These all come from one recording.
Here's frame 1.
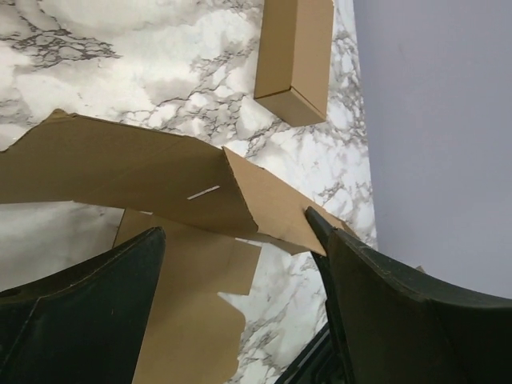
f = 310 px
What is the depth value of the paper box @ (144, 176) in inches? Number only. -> 7.1
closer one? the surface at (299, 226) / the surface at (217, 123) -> surface at (299, 226)
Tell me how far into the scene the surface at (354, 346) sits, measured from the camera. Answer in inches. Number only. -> 4.3
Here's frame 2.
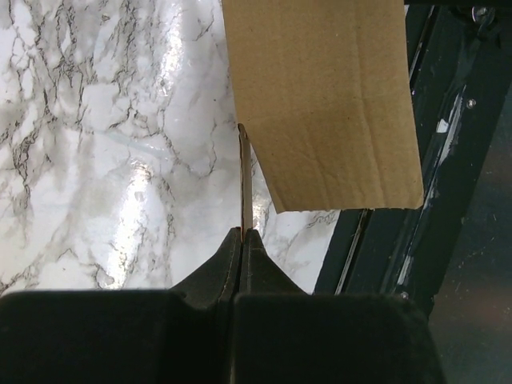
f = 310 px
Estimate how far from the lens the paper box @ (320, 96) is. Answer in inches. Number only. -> 3.9
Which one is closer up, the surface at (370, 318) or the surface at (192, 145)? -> surface at (370, 318)
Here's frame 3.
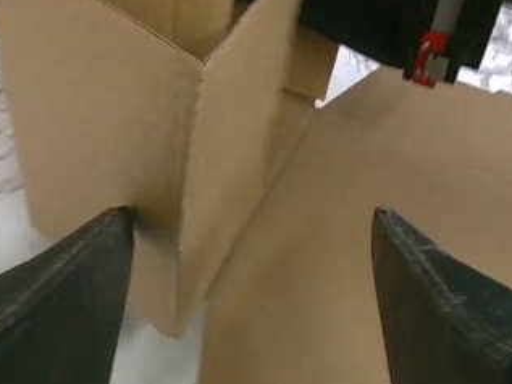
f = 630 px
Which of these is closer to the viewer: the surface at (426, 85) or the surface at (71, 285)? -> surface at (71, 285)
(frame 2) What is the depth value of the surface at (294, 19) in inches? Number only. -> 3.9
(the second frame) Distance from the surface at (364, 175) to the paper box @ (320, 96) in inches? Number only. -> 1.2
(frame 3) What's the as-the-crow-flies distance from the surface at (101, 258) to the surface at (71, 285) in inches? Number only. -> 0.7
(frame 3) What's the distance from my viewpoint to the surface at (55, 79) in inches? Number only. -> 5.7
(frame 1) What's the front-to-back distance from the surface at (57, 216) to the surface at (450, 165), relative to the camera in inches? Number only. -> 17.0
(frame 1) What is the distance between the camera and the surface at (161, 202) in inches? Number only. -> 9.0
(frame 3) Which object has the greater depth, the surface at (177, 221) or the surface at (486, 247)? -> surface at (486, 247)
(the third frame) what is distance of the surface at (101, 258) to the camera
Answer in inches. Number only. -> 5.0
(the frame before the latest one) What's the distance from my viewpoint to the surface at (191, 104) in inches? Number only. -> 11.6
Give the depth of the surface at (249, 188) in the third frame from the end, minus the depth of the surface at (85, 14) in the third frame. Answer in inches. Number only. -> 1.0
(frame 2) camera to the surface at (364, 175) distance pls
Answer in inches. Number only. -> 4.2
